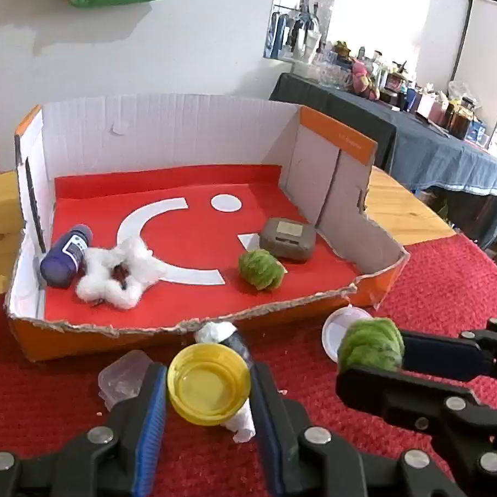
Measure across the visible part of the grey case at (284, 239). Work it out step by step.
Actual size ≈ 4.7 cm
Edge pixels: (259, 233), (313, 246)
Apparent size = √((313 - 259)² + (246 - 233)²) = 56 px
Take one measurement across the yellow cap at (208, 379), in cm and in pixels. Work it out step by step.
Actual size ≈ 3.1 cm
Edge pixels: (208, 343), (208, 426)
Apparent size = 426 - 343 = 83 px
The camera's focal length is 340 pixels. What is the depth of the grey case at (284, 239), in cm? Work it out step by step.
Distance from the camera = focal length · actual size / apparent size = 340 · 4.7 / 56 = 28.5 cm
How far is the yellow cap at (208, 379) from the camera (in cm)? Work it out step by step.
Distance from the camera = focal length · actual size / apparent size = 340 · 3.1 / 83 = 12.7 cm
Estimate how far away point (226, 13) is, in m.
0.956
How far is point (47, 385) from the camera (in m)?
0.180
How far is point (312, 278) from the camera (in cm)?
26.5
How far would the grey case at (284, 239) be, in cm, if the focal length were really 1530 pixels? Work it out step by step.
Distance from the camera = focal length · actual size / apparent size = 1530 · 4.7 / 56 = 128.4 cm
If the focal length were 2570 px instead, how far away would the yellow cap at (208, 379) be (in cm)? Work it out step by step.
Distance from the camera = focal length · actual size / apparent size = 2570 · 3.1 / 83 = 96.0 cm
